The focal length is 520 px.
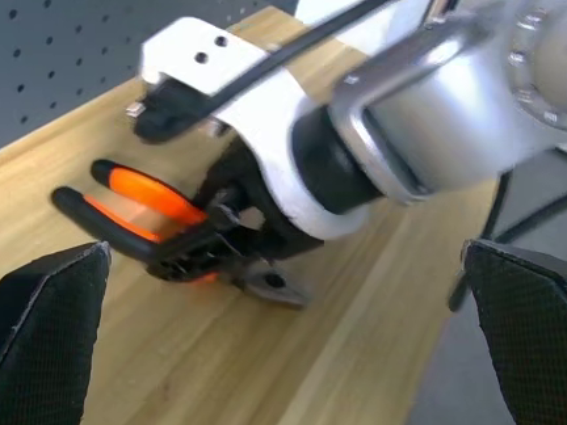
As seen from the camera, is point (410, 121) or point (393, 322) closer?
point (410, 121)

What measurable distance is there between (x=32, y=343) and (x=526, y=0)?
16.5cm

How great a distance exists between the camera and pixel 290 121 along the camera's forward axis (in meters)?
0.211

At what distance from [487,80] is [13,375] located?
16.4 centimetres

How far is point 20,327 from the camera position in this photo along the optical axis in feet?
0.212

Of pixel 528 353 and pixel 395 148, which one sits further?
pixel 395 148

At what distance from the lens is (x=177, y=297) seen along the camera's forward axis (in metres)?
0.294

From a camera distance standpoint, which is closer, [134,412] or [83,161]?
[134,412]

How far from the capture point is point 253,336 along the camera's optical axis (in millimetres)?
296

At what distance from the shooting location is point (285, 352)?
0.297 meters

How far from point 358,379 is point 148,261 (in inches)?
5.45

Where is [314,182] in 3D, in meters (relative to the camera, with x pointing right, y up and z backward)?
(0.012, 0.012, -0.212)

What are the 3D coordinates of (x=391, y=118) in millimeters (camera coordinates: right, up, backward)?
(38, 34, -189)

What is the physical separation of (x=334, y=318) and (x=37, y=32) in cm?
25.9

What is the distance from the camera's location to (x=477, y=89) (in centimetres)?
17.5

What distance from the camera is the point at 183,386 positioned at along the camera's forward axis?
26.4 cm

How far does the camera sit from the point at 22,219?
30.5 centimetres

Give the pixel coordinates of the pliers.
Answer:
[164, 211]
